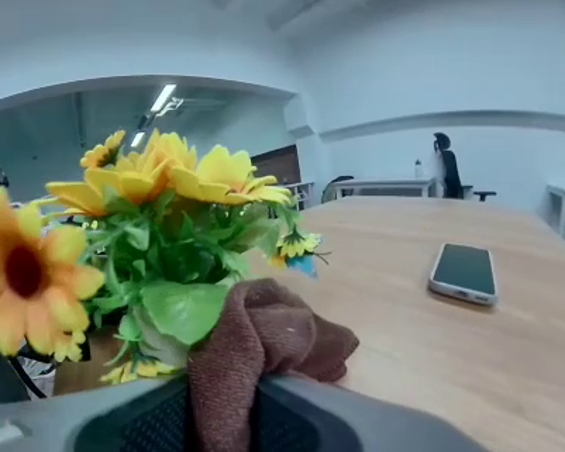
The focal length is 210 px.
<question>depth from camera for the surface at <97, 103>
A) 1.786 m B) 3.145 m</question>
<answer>B</answer>
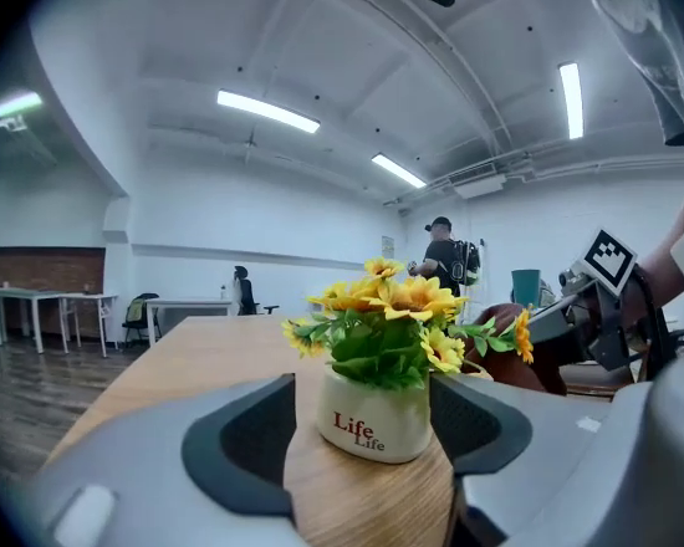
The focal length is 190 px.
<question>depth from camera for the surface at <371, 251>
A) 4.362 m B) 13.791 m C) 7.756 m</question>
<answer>A</answer>
